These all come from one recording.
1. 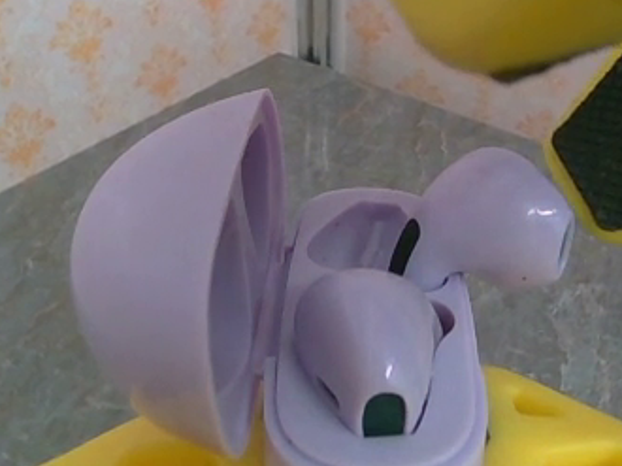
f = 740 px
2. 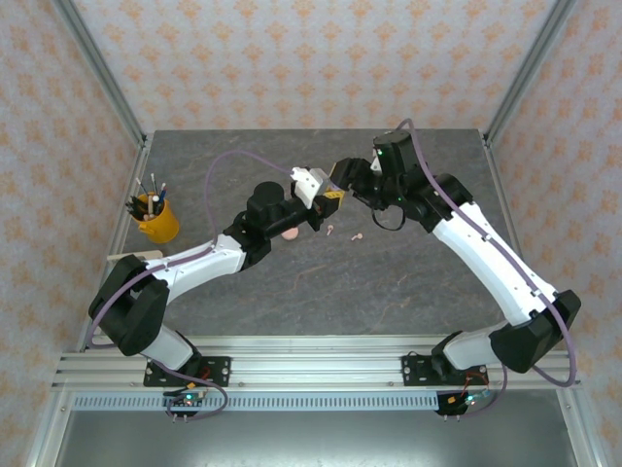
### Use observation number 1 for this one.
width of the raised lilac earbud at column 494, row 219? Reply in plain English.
1.6 cm wide.

